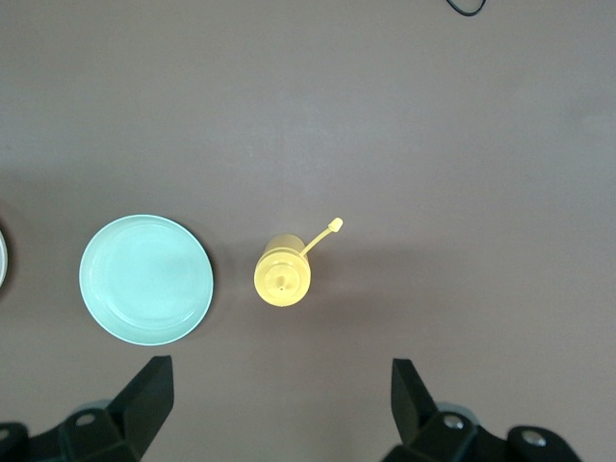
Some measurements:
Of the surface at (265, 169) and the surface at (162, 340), the surface at (162, 340) is higher.
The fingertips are 40.7 cm off the work surface.
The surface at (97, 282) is 1.5 cm above the work surface.
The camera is 56.2 cm above the work surface.
